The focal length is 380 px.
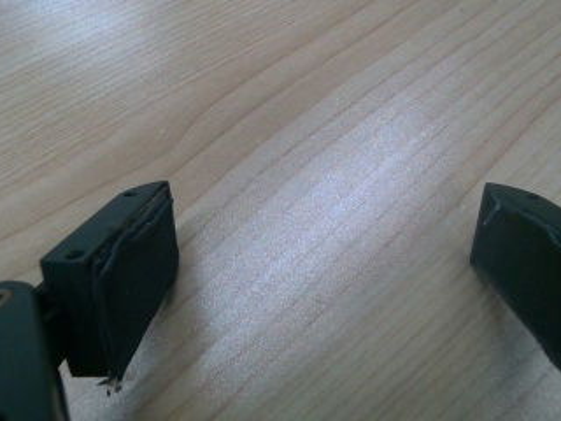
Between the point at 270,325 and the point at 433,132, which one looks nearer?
the point at 270,325

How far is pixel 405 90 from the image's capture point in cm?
12.9

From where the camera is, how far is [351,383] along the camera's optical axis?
0.302 feet

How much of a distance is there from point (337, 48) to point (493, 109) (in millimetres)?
59

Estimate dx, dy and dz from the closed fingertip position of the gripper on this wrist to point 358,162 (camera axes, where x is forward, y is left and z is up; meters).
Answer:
(0.010, -0.014, 0.010)

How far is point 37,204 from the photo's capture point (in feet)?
0.375

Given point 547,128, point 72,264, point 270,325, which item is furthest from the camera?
point 547,128

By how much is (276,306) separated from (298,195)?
0.033 meters

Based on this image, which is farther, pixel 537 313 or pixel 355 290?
pixel 355 290

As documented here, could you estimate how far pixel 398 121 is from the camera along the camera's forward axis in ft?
0.405

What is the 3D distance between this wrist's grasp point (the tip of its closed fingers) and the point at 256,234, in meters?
0.021

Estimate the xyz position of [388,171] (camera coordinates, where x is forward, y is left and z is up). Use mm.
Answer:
(116, -33, 12)

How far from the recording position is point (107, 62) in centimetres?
13.7

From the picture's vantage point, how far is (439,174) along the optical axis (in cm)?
11.5

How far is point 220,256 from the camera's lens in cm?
10.6

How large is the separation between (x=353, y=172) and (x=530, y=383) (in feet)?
0.237

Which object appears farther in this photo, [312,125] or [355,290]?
[312,125]

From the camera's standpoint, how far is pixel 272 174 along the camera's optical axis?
117 mm

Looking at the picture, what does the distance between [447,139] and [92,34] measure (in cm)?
13.2

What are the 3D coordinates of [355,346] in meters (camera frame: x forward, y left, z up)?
(0.096, -0.019, -0.034)

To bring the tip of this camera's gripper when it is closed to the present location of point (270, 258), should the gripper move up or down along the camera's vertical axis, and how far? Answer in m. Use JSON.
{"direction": "down", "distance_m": 0.018}

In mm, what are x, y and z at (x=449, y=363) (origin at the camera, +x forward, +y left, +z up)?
(93, -43, -39)

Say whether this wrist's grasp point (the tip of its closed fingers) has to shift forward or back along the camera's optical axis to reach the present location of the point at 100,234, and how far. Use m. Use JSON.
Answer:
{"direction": "back", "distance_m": 0.036}

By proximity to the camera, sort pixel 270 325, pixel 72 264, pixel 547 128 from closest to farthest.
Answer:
pixel 72 264 → pixel 270 325 → pixel 547 128

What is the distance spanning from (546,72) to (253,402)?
0.478 feet

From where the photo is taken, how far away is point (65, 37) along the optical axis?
0.467 ft
